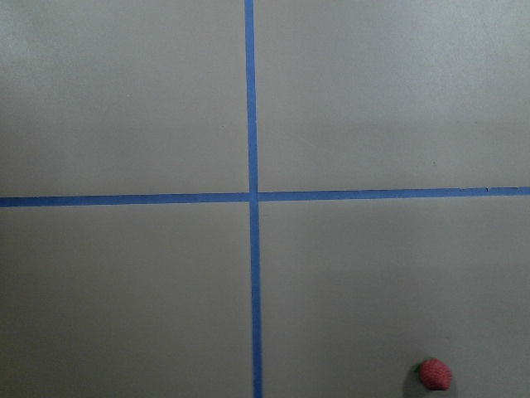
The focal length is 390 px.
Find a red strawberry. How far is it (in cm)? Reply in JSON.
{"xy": [435, 373], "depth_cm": 38.8}
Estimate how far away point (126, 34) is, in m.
0.402
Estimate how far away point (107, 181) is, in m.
0.392
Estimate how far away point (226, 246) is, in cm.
39.3
